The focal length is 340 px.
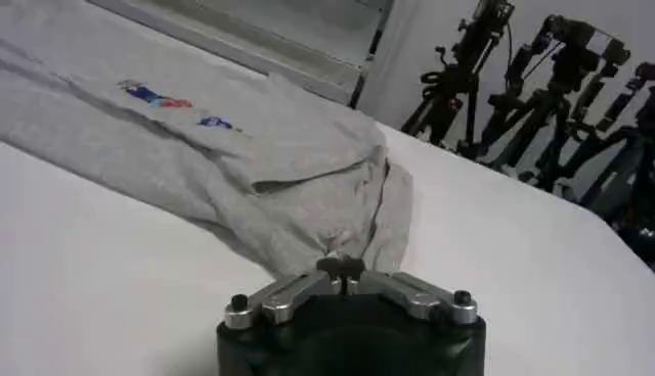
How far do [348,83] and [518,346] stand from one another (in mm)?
835

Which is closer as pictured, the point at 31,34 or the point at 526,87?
the point at 31,34

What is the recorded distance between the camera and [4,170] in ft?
0.690

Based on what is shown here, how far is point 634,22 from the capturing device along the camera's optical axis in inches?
45.06

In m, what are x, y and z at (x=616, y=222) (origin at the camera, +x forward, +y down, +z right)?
(0.974, 0.080, 0.828)

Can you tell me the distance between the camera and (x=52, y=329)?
149mm

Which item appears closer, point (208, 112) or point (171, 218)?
point (171, 218)

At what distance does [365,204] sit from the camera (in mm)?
322

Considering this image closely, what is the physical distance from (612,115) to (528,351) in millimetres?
1160

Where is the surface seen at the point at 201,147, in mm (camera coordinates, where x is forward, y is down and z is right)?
(304, -42, -117)

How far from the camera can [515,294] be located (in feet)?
0.975

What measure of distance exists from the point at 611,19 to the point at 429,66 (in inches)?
24.46

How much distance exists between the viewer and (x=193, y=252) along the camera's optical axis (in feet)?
0.692

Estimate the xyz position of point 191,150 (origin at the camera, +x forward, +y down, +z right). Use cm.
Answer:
(29.7, -3.8, -12.3)

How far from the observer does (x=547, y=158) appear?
3.510 ft

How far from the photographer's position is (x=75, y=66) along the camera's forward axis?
1.139 ft

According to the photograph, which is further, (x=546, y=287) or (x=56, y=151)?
(x=546, y=287)

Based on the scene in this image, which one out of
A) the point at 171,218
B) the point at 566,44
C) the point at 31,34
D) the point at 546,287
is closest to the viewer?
the point at 171,218

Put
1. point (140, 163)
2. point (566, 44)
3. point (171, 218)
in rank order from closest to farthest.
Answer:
point (171, 218) < point (140, 163) < point (566, 44)

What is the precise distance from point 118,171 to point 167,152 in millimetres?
46

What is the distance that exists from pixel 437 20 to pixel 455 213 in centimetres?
107.5

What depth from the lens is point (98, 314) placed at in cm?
16.1

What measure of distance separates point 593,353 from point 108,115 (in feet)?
1.501
